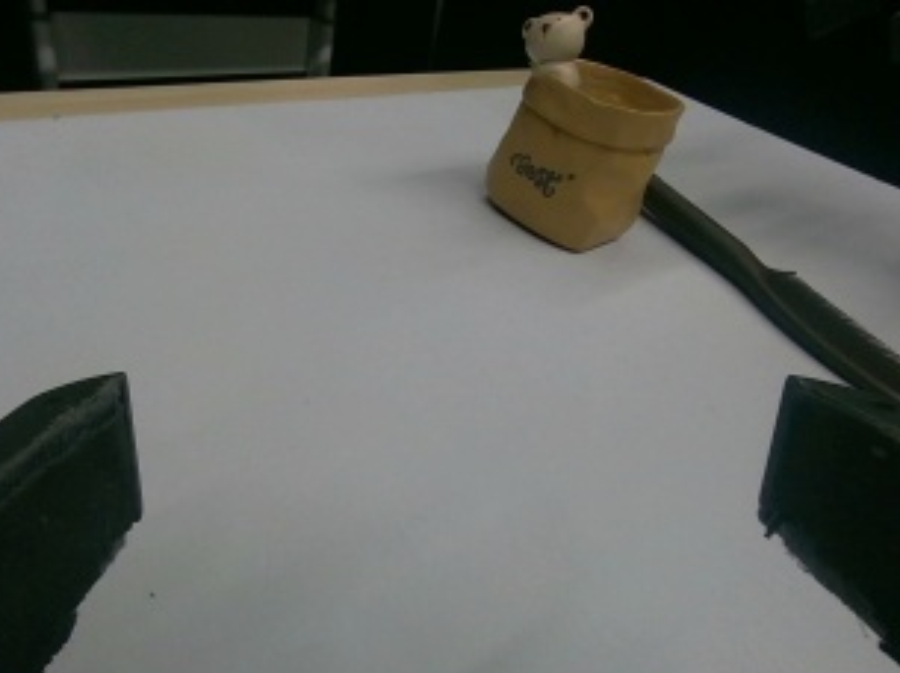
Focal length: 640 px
Query: Determine the physical width of the tan pouch.
Result: 7.3 cm
Query: The tan pouch at <588, 134> and the comb at <804, 314>: distance?
Result: 14.1 cm
